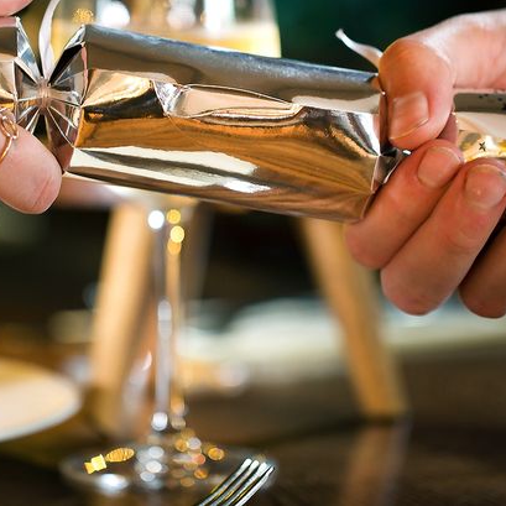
the glass stem at pixel 167,330, width
Measure in cm.
0.8
Which is more close to camera, the wine glass at pixel 199,9 or the crinkled foil at pixel 327,134?
crinkled foil
